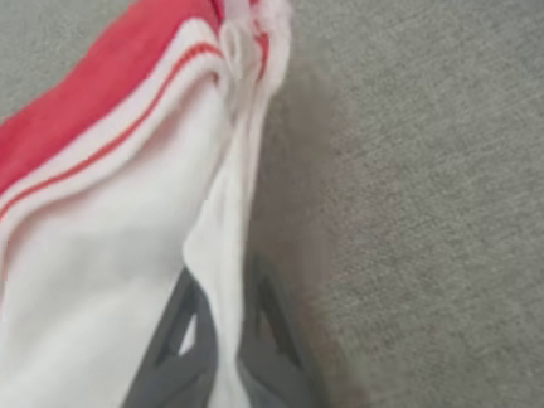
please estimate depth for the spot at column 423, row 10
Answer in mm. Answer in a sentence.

I'd estimate 158 millimeters.

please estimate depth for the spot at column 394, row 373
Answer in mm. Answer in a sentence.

I'd estimate 106 millimeters.

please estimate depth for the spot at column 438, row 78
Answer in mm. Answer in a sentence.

I'd estimate 142 millimeters.

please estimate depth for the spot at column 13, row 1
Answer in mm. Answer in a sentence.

I'd estimate 264 millimeters.

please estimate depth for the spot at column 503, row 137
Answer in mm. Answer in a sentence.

I'd estimate 127 millimeters.

